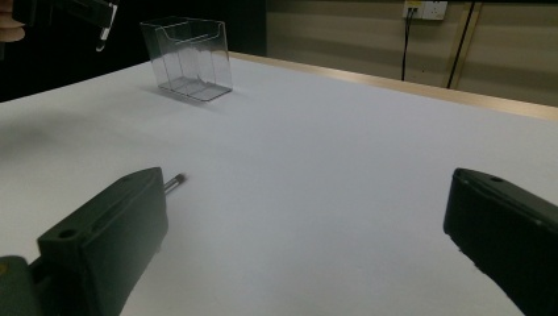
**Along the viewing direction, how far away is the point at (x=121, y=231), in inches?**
Approx. 2.5 in.

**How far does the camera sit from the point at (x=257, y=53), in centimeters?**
Approx. 144.0 cm.

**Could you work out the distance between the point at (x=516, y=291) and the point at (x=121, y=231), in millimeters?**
Approx. 94 mm.

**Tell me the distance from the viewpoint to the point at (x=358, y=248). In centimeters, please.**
Approx. 20.0 cm.

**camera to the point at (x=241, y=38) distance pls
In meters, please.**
Approx. 1.321 m.

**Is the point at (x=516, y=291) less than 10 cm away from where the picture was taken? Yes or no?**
Yes.

